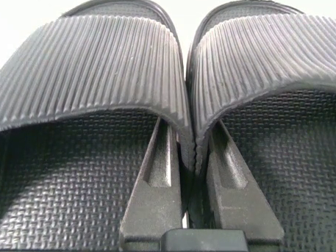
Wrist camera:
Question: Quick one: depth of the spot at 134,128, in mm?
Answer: The camera is 114 millimeters from the spot at 134,128.

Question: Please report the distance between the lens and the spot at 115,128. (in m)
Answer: About 0.115 meters from the camera.

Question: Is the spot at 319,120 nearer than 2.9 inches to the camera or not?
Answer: No

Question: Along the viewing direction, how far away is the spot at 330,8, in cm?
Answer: The depth is 34.0 centimeters.

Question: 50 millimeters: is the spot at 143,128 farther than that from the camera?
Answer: Yes

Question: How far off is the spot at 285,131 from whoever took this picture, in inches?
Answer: The depth is 4.7 inches.

